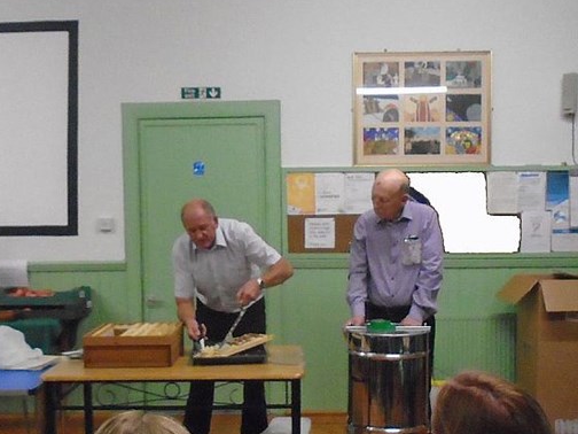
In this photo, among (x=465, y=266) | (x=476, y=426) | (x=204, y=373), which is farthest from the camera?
(x=465, y=266)

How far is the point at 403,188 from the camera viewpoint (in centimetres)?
376

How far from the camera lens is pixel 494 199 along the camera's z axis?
5005 millimetres

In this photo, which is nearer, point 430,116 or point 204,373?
point 204,373

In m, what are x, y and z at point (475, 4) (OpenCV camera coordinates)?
(1.30, -1.48, 5.04)

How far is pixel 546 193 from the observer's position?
5.01 meters

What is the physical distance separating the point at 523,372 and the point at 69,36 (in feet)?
13.1

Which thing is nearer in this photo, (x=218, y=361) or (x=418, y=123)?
(x=218, y=361)

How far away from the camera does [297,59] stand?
505 centimetres

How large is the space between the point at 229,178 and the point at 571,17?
8.71 feet

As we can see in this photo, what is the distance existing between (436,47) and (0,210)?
3.35m

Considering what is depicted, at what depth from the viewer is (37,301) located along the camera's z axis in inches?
184

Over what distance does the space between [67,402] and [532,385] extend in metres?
3.25

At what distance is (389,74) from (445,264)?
140 cm

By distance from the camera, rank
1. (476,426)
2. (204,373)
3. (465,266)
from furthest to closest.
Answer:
(465,266)
(204,373)
(476,426)

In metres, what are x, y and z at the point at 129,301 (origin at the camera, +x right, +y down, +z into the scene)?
(-1.17, 0.62, 5.06)

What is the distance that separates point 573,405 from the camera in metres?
4.42

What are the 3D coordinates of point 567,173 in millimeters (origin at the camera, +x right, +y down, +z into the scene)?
(1960, -297, 5016)

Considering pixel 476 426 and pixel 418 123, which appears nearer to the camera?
pixel 476 426

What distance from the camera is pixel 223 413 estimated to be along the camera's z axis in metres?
5.00

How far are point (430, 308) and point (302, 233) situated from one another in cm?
147

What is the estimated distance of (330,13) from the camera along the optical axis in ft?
16.6

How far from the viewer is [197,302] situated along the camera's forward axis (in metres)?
3.94
